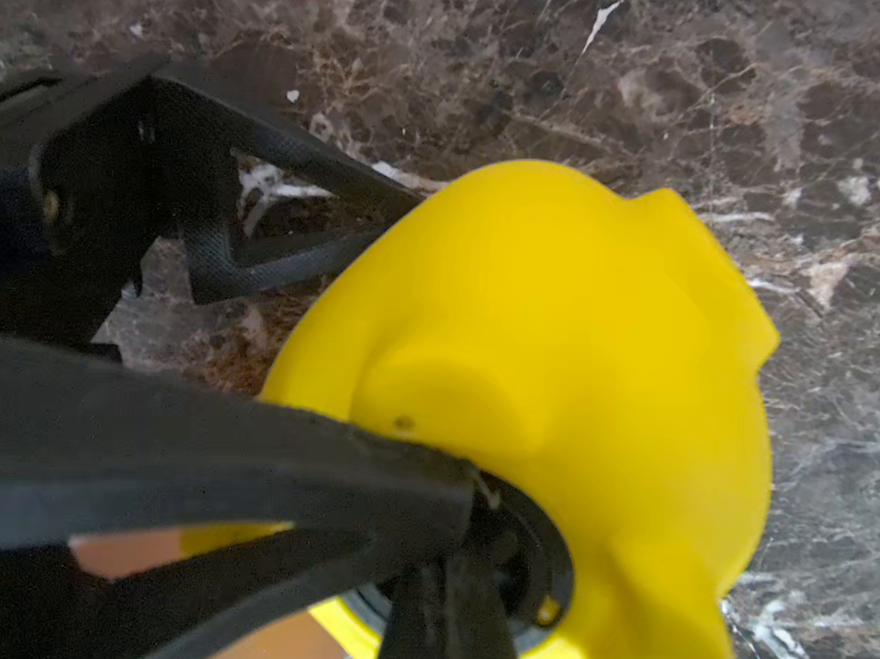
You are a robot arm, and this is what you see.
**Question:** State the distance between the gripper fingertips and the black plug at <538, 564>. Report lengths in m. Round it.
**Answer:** 0.02

